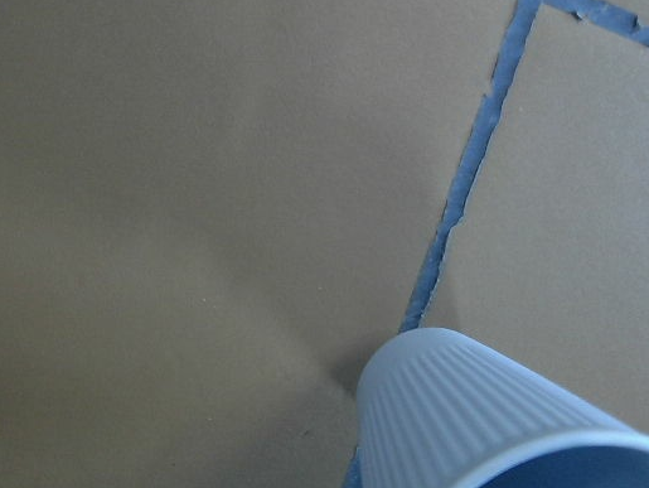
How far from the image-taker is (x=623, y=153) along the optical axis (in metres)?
0.240

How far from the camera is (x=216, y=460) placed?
236mm

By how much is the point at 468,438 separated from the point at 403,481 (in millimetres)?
21

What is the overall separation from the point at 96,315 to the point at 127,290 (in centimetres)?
1.5

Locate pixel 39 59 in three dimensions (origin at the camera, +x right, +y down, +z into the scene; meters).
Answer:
(-0.099, -0.064, 0.205)

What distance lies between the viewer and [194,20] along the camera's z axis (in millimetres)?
210

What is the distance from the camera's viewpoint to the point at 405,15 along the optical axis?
22.0 centimetres

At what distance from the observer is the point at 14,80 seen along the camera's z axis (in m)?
0.205

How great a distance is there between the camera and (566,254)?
243mm

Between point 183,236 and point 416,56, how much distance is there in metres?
0.112

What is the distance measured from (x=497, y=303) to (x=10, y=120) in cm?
19.7

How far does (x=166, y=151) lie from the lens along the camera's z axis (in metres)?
0.215

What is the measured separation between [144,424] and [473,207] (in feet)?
0.507

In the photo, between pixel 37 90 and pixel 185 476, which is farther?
pixel 185 476

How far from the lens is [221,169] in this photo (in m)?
0.219

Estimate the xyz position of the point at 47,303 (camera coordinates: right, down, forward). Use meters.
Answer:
(-0.102, 0.022, 0.218)

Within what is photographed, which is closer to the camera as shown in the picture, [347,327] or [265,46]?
[265,46]

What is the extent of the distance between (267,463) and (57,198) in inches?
5.14

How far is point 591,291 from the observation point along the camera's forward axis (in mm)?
247

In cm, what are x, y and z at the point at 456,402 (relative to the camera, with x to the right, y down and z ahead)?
(4.1, 4.9, 18.2)
